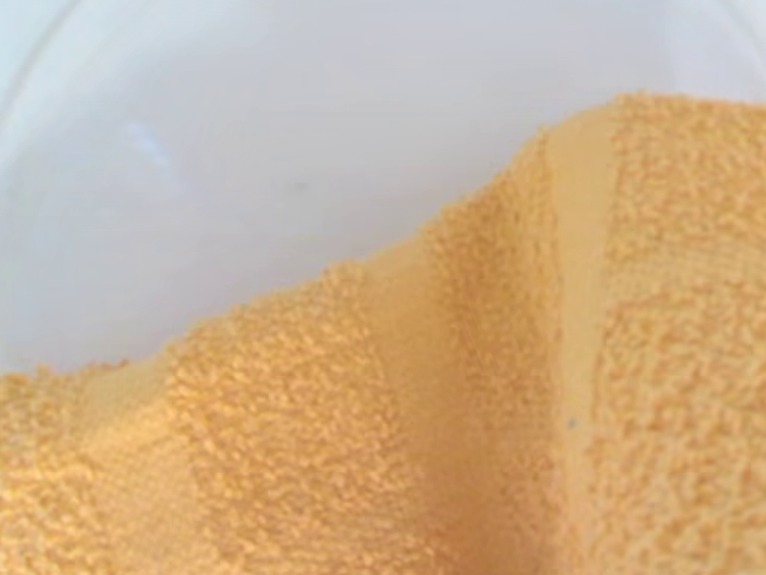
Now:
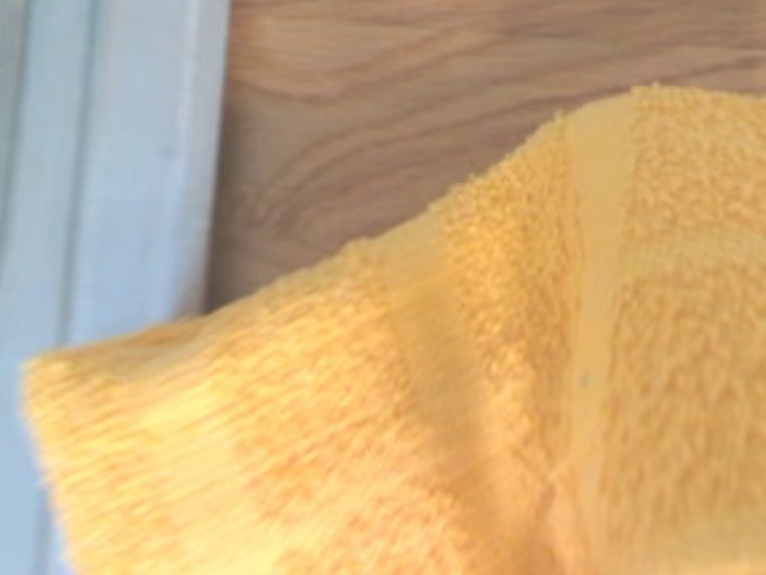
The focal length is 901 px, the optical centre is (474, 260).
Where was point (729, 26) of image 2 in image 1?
out of view
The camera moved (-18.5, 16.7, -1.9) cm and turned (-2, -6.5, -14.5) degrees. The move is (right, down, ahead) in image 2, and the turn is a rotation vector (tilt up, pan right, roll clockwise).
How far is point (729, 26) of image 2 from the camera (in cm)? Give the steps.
Match in image 1: out of view, so can't triangulate
Depth by eye ≈ 20.9 cm
